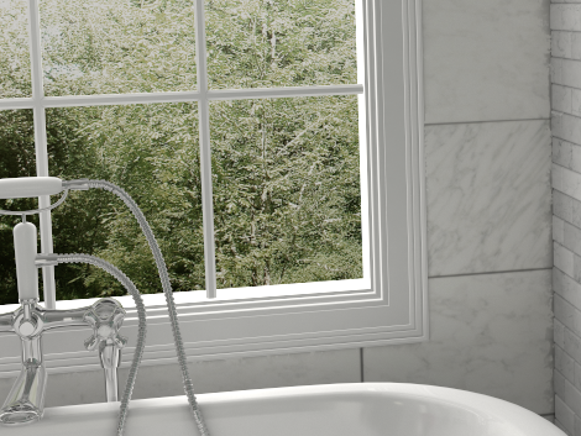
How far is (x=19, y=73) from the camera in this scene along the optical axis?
7.52 m

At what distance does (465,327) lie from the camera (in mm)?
2789

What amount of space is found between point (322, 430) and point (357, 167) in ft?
18.0

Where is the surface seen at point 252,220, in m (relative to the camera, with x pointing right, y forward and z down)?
(-0.26, 7.89, 0.01)

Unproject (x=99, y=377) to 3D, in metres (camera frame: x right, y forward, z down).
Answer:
(-0.45, 2.71, 0.38)

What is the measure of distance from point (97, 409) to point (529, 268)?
1108mm

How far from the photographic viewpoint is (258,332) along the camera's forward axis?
273 cm

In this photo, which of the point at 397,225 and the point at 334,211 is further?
the point at 334,211

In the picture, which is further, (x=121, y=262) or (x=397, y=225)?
(x=121, y=262)

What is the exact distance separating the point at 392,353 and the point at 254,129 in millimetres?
5099

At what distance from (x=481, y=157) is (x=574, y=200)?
0.26 metres

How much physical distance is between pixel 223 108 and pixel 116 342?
5.39 m

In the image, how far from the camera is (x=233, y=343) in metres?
2.72

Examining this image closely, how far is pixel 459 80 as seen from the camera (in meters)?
2.66

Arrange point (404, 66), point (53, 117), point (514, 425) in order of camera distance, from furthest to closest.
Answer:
point (53, 117) → point (404, 66) → point (514, 425)

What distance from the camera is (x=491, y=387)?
2.83 meters

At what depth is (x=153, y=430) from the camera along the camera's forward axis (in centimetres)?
245

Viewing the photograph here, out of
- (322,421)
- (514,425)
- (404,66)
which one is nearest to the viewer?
(514,425)

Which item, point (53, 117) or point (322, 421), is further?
point (53, 117)

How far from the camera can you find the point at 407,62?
2.64 meters

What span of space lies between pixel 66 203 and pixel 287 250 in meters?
1.58

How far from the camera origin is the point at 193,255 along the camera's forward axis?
7.89 metres

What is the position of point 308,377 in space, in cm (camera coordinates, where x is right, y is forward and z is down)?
(5, 277, 39)
